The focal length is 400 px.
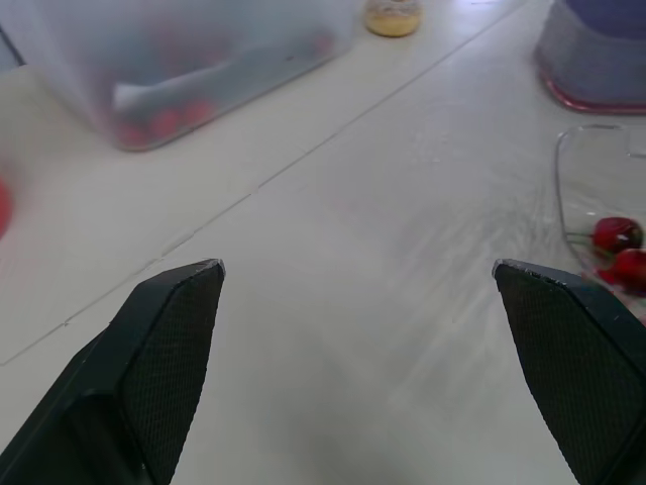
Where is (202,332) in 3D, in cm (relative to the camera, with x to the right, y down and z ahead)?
(-2.6, 1.9, 8.4)

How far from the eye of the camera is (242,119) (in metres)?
0.41

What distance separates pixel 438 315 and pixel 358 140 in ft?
0.64

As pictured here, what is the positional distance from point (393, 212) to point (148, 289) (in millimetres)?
259

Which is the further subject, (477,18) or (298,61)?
(477,18)

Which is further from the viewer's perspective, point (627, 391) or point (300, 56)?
point (300, 56)

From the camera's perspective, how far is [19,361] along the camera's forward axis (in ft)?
0.78

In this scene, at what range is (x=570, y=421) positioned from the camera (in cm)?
7.1

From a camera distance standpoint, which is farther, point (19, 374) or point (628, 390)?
point (19, 374)

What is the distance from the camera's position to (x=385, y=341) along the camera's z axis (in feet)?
0.80

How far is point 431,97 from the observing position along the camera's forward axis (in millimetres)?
427

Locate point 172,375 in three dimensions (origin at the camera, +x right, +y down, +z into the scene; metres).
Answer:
(-0.026, 0.023, 0.069)

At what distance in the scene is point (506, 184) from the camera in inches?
13.09

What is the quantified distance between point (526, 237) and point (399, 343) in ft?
0.44

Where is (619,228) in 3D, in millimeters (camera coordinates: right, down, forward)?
(205, -9, 271)

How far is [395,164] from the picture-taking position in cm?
35.4

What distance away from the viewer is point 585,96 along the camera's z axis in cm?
39.0

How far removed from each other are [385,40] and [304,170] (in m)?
0.27

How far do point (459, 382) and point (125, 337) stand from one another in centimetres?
20.6

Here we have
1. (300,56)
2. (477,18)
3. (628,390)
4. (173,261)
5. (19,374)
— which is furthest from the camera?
(477,18)

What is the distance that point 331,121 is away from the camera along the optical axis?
1.313ft

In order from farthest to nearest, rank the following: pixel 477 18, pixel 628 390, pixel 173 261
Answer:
pixel 477 18, pixel 173 261, pixel 628 390
